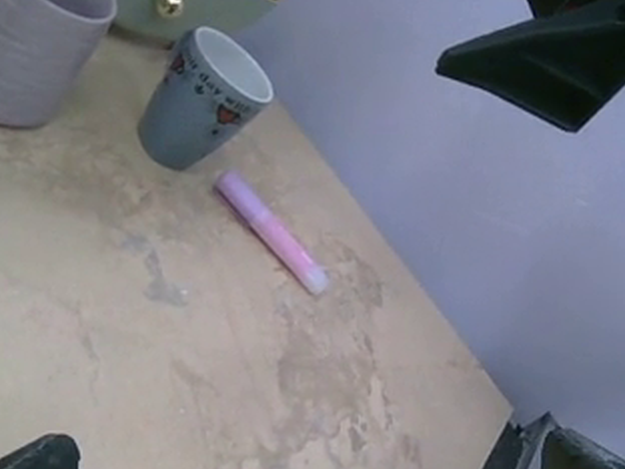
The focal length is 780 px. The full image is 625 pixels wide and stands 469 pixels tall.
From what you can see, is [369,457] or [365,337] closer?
[369,457]

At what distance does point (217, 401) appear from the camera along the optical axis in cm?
46.1

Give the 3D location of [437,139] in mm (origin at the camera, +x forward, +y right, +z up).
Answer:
(809, 129, 96)

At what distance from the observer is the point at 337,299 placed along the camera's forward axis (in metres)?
0.649

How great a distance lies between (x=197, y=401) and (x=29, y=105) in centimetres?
20.2

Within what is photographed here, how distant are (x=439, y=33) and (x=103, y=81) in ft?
1.162

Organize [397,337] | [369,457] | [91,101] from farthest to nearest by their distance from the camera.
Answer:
[397,337]
[91,101]
[369,457]

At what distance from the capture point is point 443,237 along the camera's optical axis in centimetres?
81.8

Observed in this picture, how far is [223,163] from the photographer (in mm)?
653

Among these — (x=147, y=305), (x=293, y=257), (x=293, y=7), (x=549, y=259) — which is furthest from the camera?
(x=293, y=7)

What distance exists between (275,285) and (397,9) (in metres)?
0.361

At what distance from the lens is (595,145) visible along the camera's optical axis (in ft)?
2.437

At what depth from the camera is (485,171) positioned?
31.12 inches

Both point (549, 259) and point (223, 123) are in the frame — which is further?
point (549, 259)

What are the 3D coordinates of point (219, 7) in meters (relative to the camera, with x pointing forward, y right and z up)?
(0.663, -0.075, 0.184)

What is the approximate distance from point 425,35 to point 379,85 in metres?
0.068

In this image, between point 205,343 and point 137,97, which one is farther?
point 137,97

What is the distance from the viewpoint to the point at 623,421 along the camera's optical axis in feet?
2.504

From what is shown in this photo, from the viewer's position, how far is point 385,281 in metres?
0.739

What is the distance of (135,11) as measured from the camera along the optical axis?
62.5 centimetres

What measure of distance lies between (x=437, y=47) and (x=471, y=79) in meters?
0.454

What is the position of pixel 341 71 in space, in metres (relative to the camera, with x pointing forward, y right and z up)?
(0.844, 0.032, 0.170)

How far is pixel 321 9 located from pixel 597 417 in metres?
0.514
